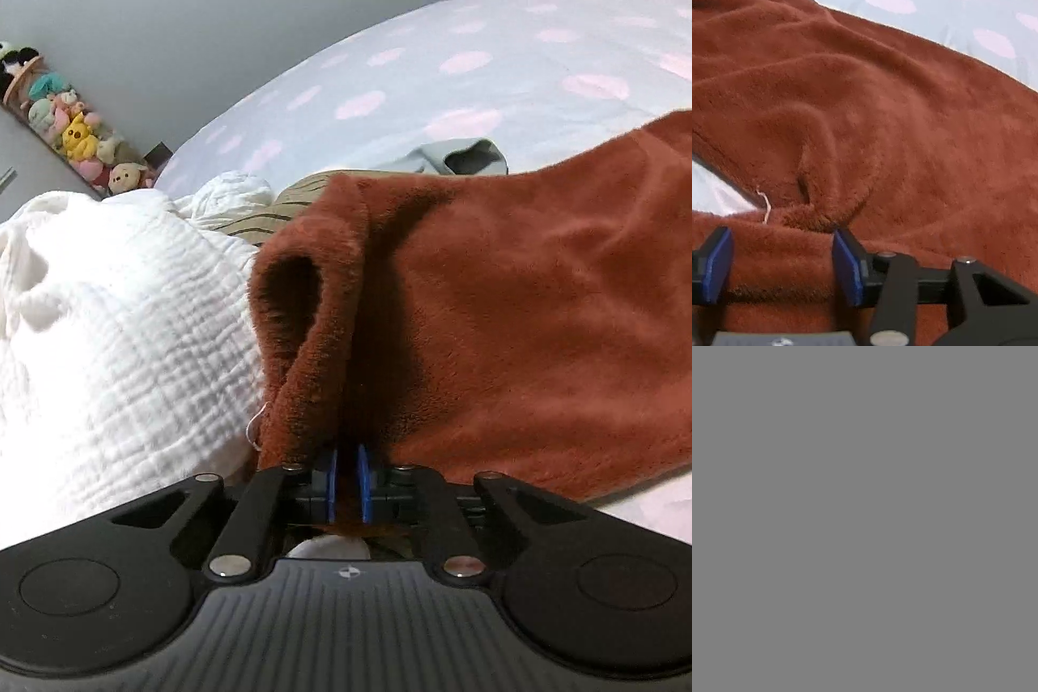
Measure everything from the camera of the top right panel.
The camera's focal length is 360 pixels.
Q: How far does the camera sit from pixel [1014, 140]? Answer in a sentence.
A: I'd estimate 29.0 cm.
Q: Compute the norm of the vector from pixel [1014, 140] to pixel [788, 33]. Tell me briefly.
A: Best guess: 21.9 cm.
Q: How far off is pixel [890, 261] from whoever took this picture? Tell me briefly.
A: 9.6 cm from the camera.
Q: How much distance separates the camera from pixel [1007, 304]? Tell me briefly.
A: Estimated at 7.9 cm.
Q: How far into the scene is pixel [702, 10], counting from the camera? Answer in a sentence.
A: I'd say 30.9 cm.
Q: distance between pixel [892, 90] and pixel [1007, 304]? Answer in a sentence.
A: That's roughly 22.6 cm.
